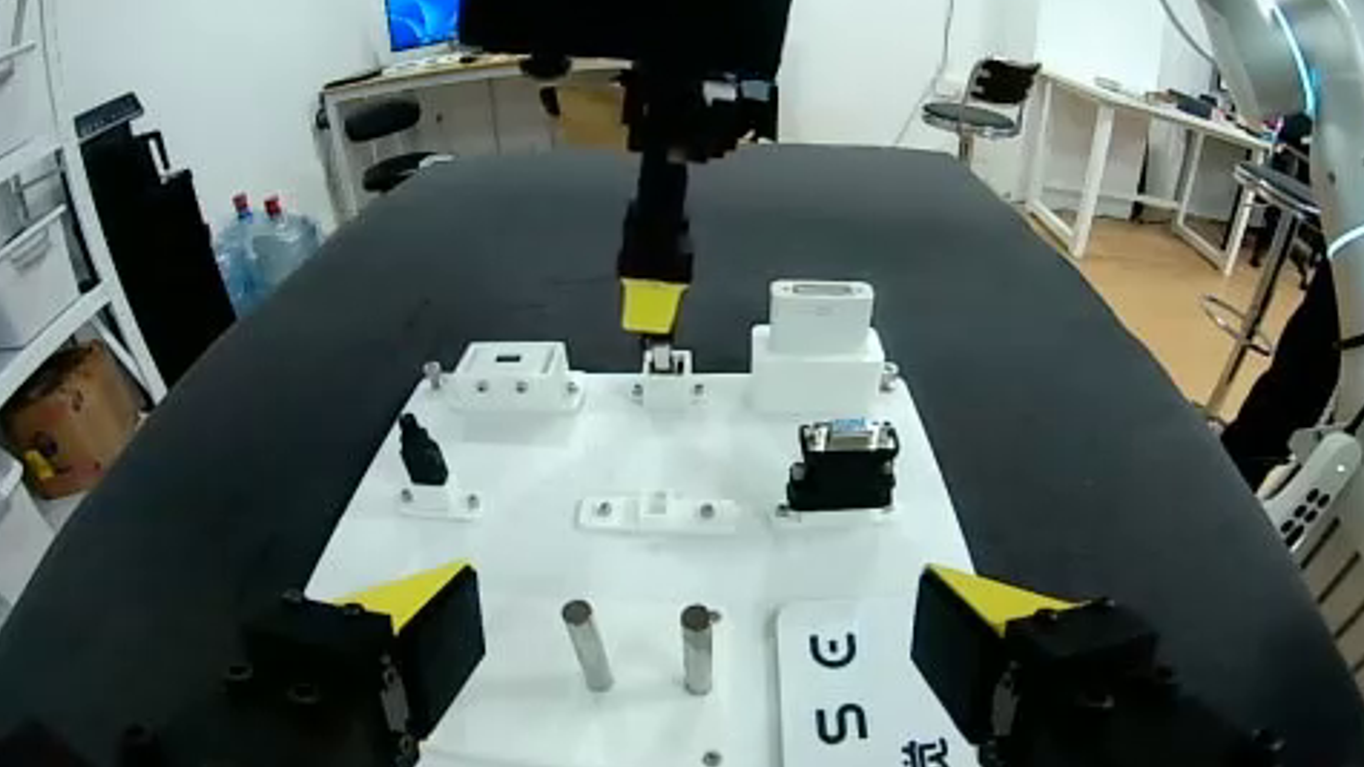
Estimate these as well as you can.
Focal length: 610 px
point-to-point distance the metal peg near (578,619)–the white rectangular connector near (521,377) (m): 0.154
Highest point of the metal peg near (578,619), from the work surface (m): 0.052
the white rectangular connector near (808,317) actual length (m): 0.045
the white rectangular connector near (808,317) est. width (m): 0.032
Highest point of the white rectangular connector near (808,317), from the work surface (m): 0.062
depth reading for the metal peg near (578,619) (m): 0.138
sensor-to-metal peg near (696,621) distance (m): 0.138
